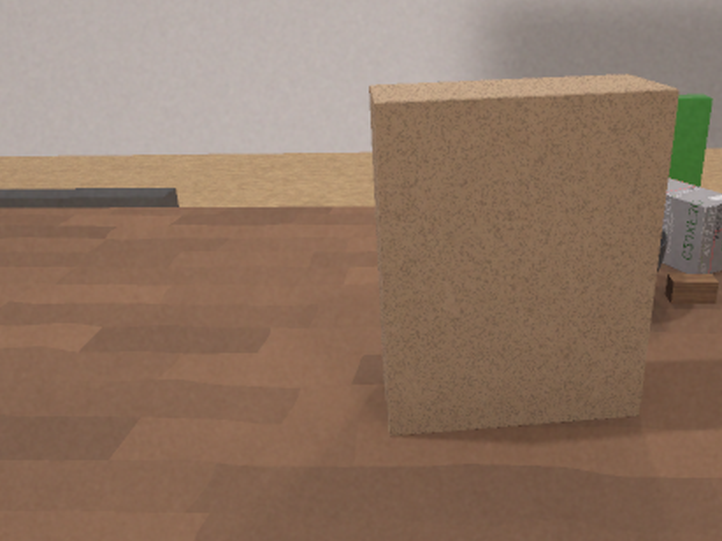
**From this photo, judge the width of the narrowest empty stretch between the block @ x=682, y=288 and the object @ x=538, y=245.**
Approximately 14.0 cm.

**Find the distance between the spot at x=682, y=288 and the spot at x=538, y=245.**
Approximately 27.8 cm.

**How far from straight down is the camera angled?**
Approximately 67 degrees.

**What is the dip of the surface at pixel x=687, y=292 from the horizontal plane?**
Approximately 89 degrees.

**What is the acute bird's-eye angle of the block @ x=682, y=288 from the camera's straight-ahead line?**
Approximately 80 degrees.

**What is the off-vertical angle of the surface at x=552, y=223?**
Approximately 0 degrees.

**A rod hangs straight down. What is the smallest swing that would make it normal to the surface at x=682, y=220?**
Approximately 90 degrees.

